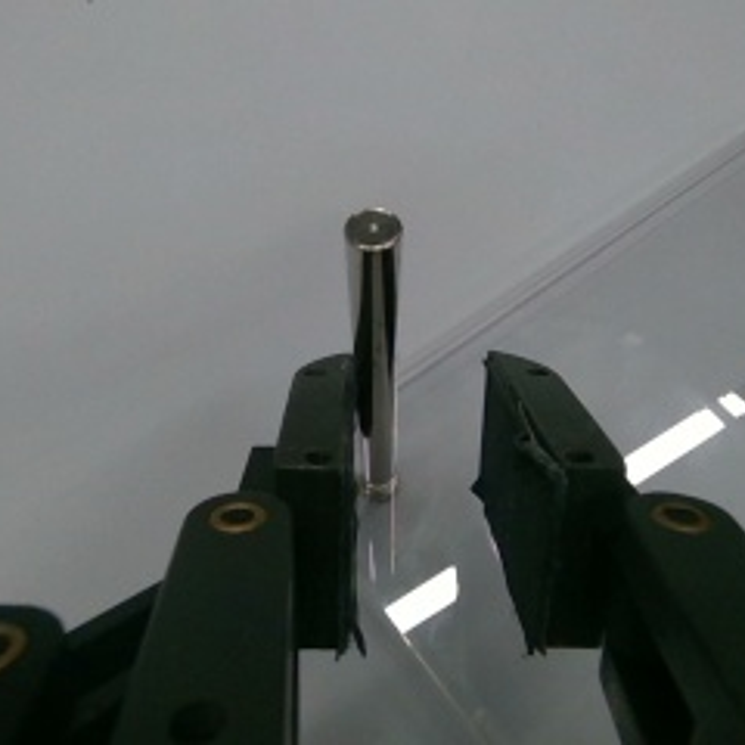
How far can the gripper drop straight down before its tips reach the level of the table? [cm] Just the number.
2.1
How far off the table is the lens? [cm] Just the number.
12.1
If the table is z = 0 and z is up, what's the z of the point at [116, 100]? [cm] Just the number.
0.0
